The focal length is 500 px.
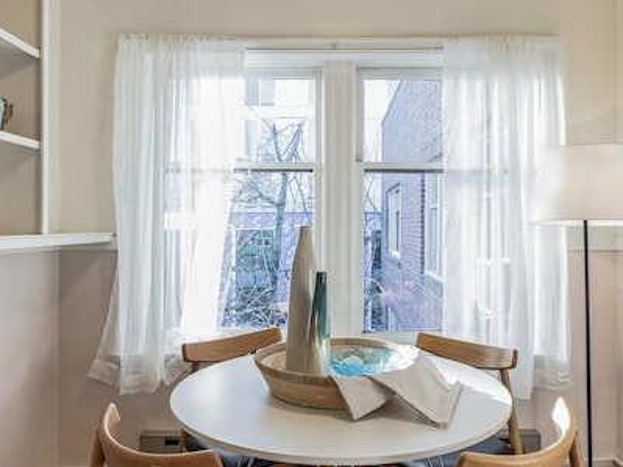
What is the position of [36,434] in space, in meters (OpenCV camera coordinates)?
(-1.23, 0.90, 2.29)

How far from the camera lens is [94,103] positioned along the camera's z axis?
95.3 inches

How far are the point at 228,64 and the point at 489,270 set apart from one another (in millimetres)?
1522

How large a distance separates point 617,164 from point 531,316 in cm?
78

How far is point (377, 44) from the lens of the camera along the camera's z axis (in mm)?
2342

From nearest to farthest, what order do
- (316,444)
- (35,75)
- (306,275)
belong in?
(316,444), (306,275), (35,75)

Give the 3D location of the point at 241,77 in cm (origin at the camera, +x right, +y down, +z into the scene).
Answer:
(-32, -72, 233)

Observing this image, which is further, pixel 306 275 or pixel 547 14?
pixel 547 14

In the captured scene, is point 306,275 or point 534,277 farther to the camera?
point 534,277

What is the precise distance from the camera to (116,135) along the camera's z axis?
2330mm

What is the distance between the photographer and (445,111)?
7.44 ft

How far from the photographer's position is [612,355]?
7.65 ft

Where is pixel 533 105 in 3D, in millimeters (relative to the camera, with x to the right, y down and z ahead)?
(1008, -580, 2224)

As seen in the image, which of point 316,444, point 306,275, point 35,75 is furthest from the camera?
point 35,75

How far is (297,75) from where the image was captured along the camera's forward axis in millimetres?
2482

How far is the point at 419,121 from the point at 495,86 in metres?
0.38

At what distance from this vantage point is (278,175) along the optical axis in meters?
2.45

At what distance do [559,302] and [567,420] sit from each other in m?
1.20

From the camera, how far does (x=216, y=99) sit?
232 cm

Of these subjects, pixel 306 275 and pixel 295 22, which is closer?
pixel 306 275

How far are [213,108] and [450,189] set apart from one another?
1147mm

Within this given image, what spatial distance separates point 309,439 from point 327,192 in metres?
1.48

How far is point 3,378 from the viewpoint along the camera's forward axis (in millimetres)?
2061
